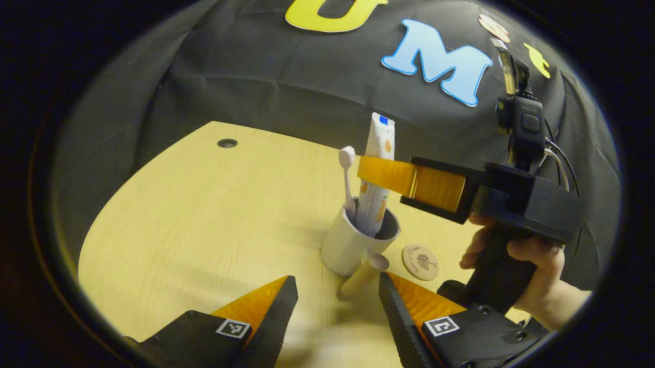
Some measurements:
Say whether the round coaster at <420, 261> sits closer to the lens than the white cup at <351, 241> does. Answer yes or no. no
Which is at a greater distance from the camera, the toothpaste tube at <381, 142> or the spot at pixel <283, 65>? the spot at pixel <283, 65>
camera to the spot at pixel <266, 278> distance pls roughly 21.4 centimeters
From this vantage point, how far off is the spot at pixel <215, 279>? roughly 18.4 centimeters
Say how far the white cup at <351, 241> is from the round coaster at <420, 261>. roughly 21.4 centimeters
